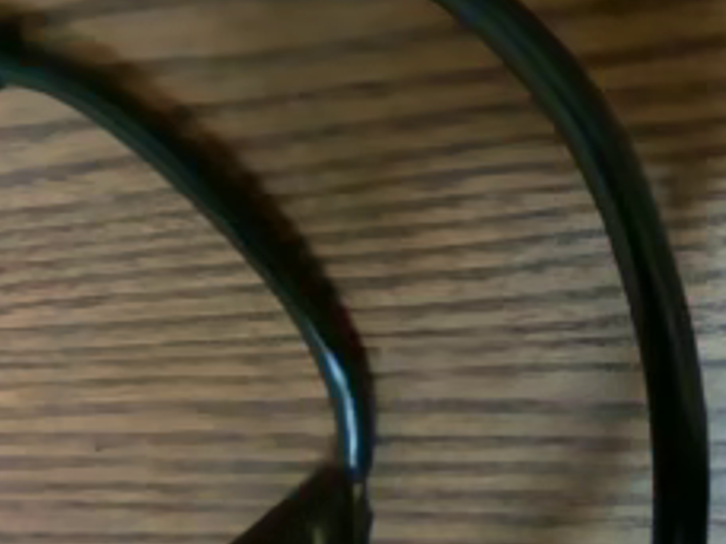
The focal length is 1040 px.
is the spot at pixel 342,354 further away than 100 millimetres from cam Yes
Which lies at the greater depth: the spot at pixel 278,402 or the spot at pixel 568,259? The spot at pixel 278,402
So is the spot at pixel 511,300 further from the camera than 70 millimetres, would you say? Yes
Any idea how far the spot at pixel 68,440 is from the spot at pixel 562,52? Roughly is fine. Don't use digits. Ninety-two millimetres
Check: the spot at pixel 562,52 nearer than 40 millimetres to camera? No
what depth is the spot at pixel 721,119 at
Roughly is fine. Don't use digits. Ninety-seven millimetres
